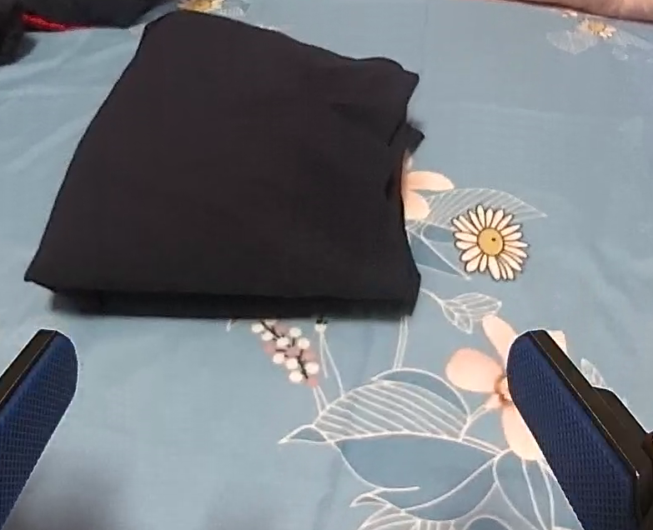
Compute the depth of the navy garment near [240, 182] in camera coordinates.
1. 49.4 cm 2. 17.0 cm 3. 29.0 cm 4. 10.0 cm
3.
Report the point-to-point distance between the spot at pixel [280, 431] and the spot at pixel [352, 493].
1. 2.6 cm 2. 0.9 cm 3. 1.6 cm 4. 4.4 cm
4.
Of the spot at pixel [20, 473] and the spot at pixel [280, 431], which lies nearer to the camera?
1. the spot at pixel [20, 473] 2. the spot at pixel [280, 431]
1.
